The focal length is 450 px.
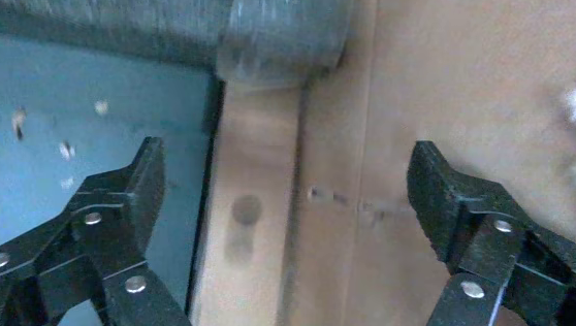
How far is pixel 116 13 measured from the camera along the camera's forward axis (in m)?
0.211

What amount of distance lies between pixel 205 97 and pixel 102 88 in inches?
2.54

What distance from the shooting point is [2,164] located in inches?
11.06

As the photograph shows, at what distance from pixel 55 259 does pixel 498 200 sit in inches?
4.29

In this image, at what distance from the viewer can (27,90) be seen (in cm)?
25.9

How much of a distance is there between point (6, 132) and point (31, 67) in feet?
0.169

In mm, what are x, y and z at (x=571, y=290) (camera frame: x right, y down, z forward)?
(59, 27, 99)

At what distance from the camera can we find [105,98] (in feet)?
0.895

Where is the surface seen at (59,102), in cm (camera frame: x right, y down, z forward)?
(-14.0, -3.7, 26.5)

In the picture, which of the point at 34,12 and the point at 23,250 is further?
the point at 34,12

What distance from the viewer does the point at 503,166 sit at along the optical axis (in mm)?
138

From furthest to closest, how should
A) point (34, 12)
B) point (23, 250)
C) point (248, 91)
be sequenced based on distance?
point (248, 91)
point (34, 12)
point (23, 250)

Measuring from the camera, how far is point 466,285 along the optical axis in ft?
0.300

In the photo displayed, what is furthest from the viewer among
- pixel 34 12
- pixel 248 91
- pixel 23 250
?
pixel 248 91

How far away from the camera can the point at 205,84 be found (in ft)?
0.949

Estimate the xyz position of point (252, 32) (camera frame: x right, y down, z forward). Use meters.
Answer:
(-0.018, -0.064, 0.216)

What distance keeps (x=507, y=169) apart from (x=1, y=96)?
267 mm

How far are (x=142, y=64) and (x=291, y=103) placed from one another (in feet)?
0.321

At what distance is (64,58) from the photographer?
26.2 cm

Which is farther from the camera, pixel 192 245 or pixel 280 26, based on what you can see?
pixel 192 245

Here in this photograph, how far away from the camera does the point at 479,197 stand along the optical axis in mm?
122

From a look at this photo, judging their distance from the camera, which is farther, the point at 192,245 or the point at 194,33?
the point at 192,245

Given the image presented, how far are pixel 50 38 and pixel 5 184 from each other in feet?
0.339
